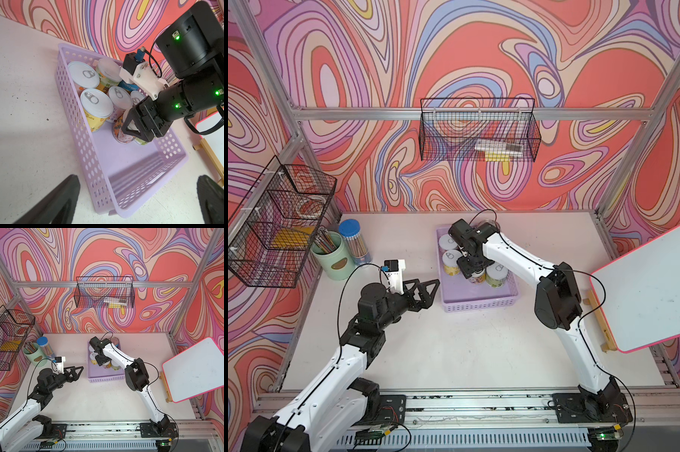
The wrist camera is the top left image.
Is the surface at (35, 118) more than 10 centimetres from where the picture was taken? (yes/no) Yes.
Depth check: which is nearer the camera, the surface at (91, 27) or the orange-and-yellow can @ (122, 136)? orange-and-yellow can @ (122, 136)
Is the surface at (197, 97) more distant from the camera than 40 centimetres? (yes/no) No.
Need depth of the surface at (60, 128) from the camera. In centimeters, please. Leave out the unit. 29.0
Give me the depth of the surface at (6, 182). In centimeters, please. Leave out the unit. 21.2
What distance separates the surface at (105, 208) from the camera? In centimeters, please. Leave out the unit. 20.0
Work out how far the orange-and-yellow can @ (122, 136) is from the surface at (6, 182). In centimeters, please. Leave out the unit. 20.0
